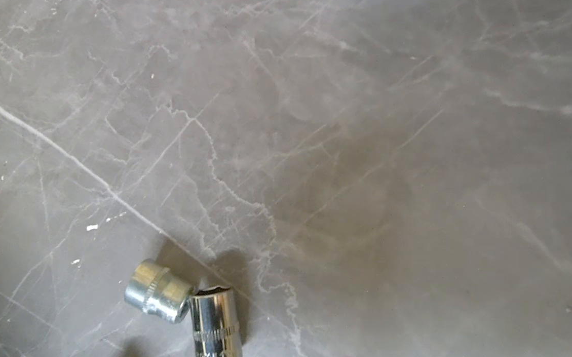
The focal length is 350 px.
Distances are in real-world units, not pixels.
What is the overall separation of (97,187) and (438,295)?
0.15 m

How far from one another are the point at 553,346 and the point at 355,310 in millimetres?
62

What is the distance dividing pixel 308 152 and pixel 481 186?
61 mm

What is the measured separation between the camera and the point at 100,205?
15.4 cm

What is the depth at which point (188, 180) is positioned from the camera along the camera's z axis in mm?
147

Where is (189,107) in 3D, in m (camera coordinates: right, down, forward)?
(-0.043, -0.029, 0.149)

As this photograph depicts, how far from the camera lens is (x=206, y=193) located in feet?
0.48

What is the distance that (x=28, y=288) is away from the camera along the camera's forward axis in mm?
157

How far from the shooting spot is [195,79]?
0.15 m

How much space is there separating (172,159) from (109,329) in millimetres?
78

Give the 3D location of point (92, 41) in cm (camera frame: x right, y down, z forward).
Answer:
(-9.4, -6.2, 16.0)

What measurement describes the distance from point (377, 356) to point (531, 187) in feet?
0.25

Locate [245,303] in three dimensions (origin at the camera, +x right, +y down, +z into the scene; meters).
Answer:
(-0.017, 0.047, 0.139)

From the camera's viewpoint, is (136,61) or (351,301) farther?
(136,61)

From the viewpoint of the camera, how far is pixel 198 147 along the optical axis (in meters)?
0.15

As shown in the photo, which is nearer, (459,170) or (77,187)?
(459,170)

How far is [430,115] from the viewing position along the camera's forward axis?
0.434 ft

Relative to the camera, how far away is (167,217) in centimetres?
14.8

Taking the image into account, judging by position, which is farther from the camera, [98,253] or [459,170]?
[98,253]

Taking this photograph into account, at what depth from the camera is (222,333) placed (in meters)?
0.13

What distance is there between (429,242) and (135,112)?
0.433 ft
